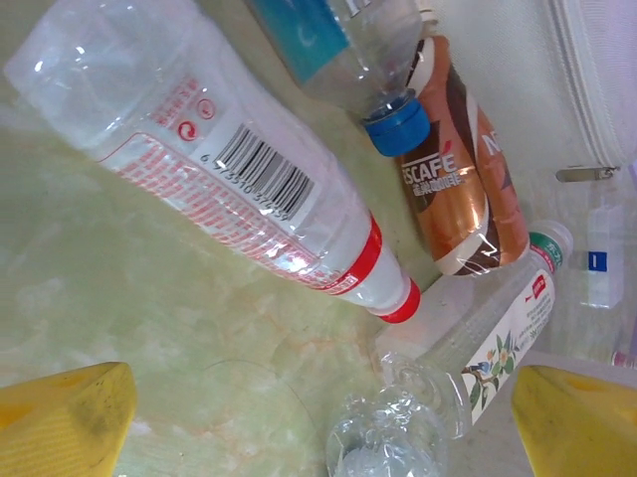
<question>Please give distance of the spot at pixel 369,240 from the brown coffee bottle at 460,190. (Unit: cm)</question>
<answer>7.3 centimeters.</answer>
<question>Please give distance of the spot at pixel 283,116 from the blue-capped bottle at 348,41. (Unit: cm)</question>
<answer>5.5 centimeters.</answer>
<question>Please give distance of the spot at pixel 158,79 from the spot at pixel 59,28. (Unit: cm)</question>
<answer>2.6 centimeters.</answer>
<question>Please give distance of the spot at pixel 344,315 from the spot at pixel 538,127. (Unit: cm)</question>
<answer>17.6 centimeters.</answer>
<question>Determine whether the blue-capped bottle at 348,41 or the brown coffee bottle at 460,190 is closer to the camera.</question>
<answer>The blue-capped bottle.</answer>
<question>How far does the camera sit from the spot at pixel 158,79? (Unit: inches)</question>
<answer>4.3 inches.</answer>
